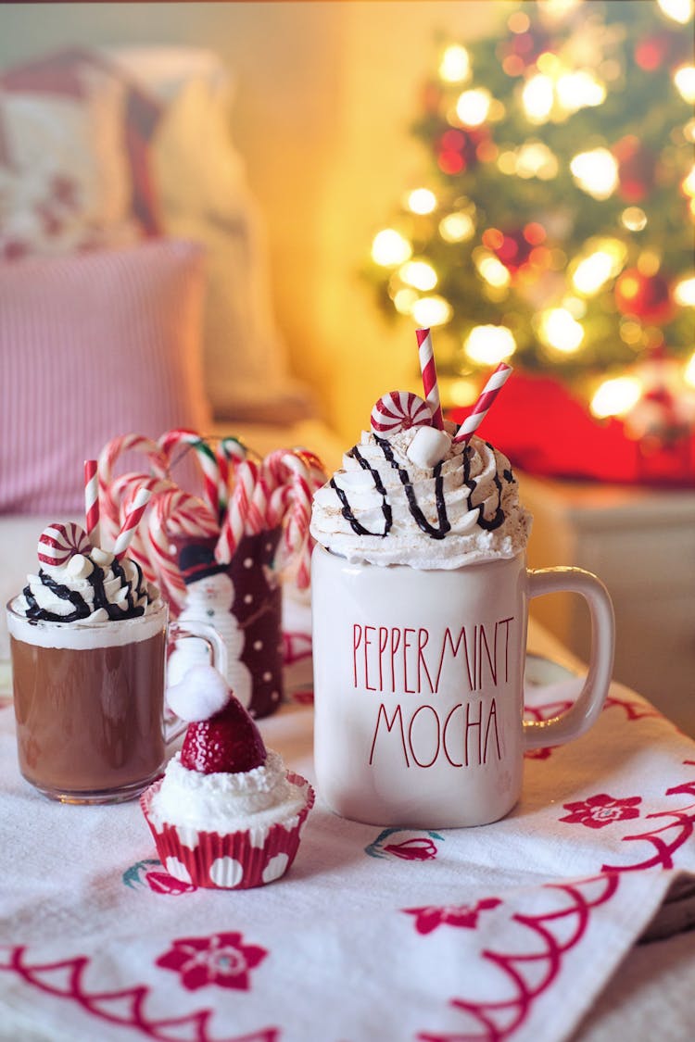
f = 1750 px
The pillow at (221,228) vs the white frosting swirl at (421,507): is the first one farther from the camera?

yes

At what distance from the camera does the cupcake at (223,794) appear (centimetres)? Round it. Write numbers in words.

seventy-three centimetres

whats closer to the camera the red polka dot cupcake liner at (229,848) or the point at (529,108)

the red polka dot cupcake liner at (229,848)

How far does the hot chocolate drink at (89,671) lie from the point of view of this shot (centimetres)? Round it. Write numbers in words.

seventy-nine centimetres

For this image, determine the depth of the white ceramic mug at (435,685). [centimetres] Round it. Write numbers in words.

seventy-six centimetres

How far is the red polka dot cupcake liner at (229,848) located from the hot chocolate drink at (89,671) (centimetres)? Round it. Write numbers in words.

twelve centimetres

